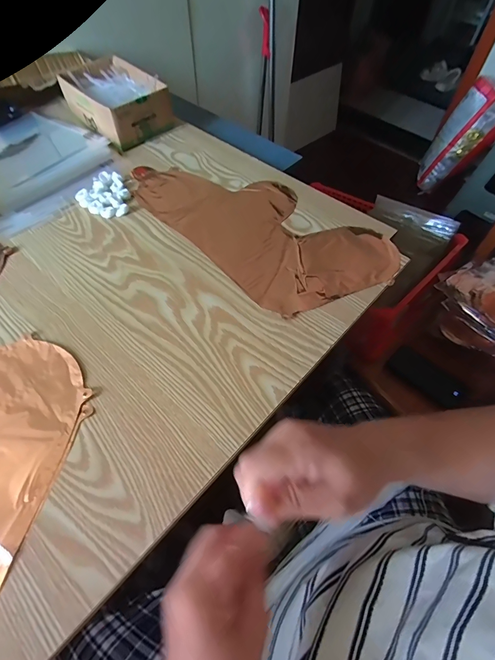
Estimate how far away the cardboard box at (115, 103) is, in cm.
66.1
